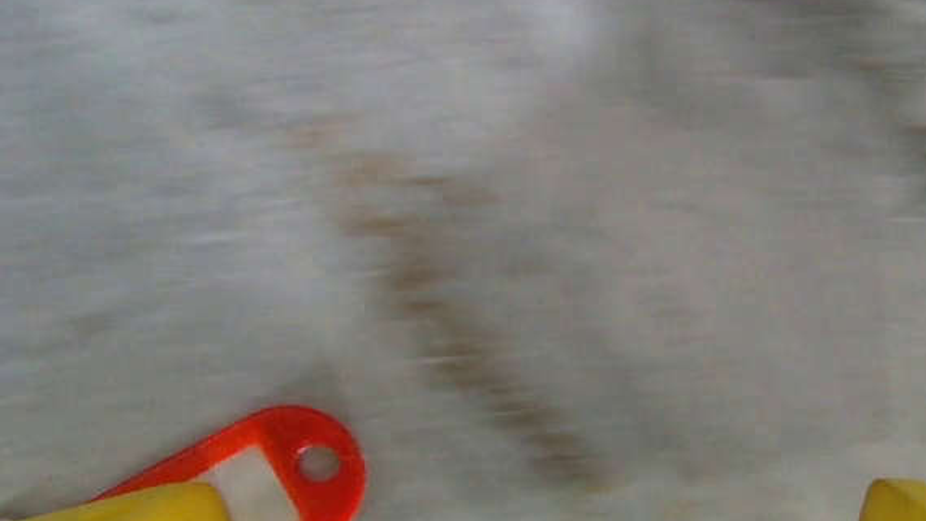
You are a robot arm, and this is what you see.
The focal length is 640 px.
The arm's lateral step to align the jaws with the red key at 274,487 is 0.04 m left.
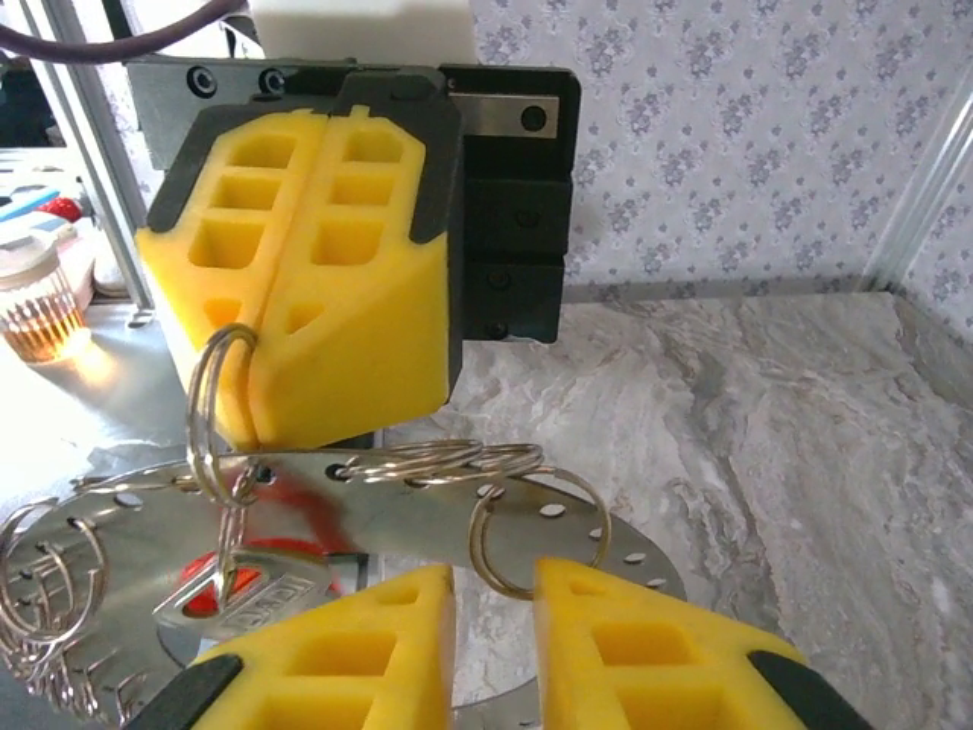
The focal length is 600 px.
The arm's lateral step to align the jaws with the key at 251,590 is 0.04 m left.
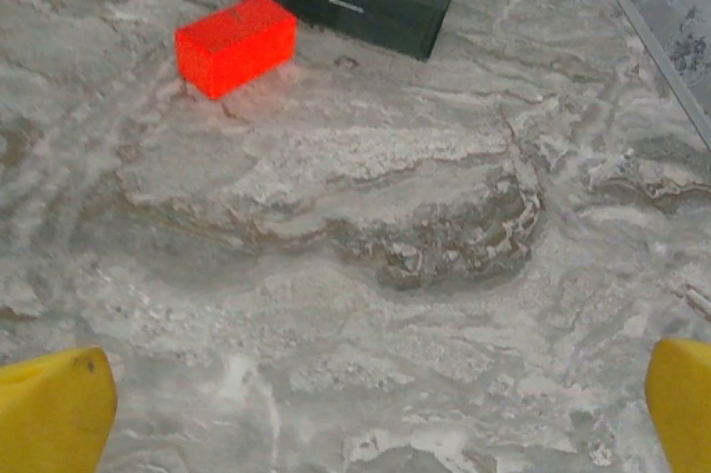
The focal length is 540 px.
The arm's lateral step to align the jaws with the red brick is 0.07 m left.
